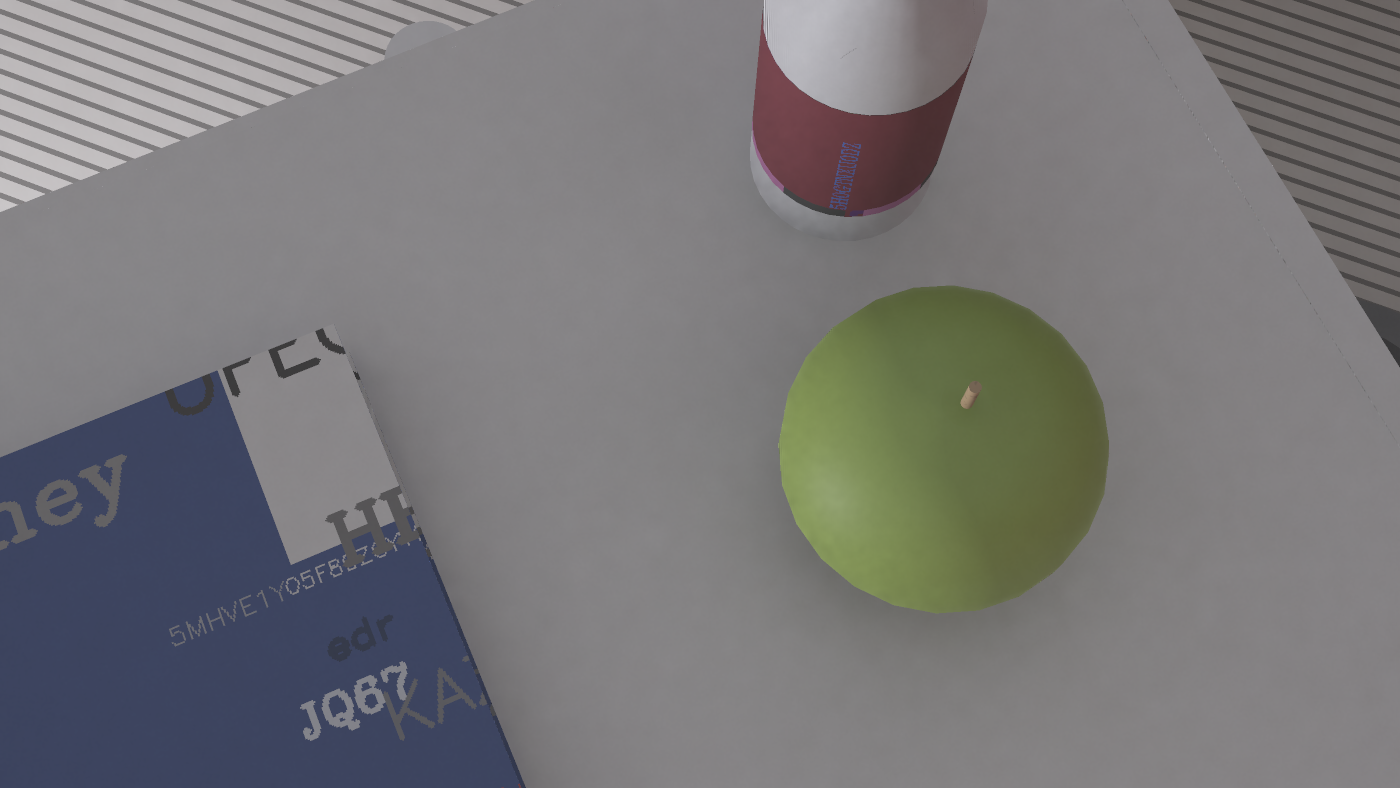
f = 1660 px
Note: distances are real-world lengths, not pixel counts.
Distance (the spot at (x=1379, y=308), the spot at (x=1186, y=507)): 51.7 centimetres
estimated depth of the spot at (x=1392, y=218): 92.0 centimetres
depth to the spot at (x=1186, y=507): 39.5 centimetres
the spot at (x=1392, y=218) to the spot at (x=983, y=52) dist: 57.8 centimetres
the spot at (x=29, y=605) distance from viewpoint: 36.4 centimetres
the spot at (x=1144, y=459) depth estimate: 39.9 centimetres
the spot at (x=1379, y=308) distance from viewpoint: 85.1 centimetres
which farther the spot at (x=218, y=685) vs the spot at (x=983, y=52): the spot at (x=983, y=52)
